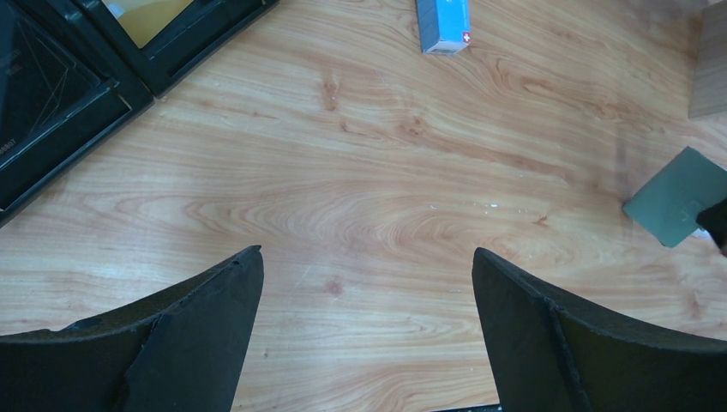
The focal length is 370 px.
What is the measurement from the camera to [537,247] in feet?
1.408

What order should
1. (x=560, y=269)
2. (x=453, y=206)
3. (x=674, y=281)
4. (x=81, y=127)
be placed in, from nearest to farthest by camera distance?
(x=81, y=127)
(x=453, y=206)
(x=560, y=269)
(x=674, y=281)

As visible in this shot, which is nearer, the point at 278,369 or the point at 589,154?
the point at 278,369

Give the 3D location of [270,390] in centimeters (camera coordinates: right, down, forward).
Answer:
(-8.0, 14.6, 29.7)

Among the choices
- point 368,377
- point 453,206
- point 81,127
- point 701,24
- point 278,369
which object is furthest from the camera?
point 701,24

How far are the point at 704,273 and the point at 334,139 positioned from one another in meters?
0.642

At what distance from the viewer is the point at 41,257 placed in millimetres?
238

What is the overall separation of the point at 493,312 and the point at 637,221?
1.684 feet

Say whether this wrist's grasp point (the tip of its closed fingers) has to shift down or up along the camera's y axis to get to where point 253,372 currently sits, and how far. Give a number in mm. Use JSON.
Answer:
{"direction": "down", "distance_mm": 111}

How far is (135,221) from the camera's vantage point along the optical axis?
0.261 m

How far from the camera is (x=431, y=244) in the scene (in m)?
0.367

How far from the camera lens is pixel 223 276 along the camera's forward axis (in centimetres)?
10.6

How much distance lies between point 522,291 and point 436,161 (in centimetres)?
28.1

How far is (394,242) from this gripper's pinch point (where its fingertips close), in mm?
202

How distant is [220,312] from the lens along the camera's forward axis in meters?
0.104

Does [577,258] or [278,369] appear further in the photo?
[577,258]

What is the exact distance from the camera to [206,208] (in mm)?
280

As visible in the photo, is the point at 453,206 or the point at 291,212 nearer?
the point at 291,212

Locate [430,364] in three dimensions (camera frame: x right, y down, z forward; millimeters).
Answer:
(60, 151, 362)

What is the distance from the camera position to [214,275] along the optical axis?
0.105 meters

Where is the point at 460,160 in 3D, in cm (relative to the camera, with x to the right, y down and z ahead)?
(9.4, -5.1, 38.4)

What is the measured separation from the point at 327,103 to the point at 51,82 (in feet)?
0.621

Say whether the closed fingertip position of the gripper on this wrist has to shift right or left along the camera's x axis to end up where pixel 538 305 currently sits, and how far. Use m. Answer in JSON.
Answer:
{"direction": "right", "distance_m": 0.043}

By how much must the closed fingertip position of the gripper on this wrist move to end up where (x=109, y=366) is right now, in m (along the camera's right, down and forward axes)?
(-0.041, 0.008, -0.089)

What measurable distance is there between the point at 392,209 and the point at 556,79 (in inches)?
11.07

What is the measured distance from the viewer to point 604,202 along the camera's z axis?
0.483 meters

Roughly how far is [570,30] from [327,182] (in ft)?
1.256
